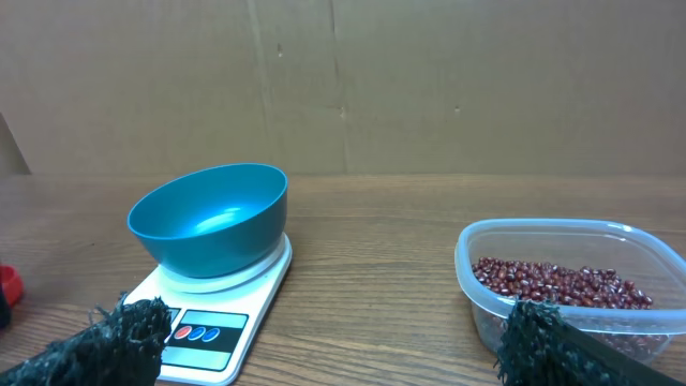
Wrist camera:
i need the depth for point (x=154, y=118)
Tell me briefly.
The distance from the camera to point (x=154, y=118) is 70.7 cm.
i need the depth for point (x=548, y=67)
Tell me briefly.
The distance from the camera to point (x=548, y=67) is 50.4 cm.
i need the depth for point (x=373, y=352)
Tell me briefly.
The distance from the camera to point (x=373, y=352) is 29.7 cm.
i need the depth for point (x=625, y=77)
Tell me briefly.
The distance from the camera to point (x=625, y=77) is 48.6 cm.
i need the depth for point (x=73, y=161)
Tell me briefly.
The distance from the camera to point (x=73, y=161) is 81.2 cm.
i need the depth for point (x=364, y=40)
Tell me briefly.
The distance from the camera to point (x=364, y=40) is 55.1 cm.
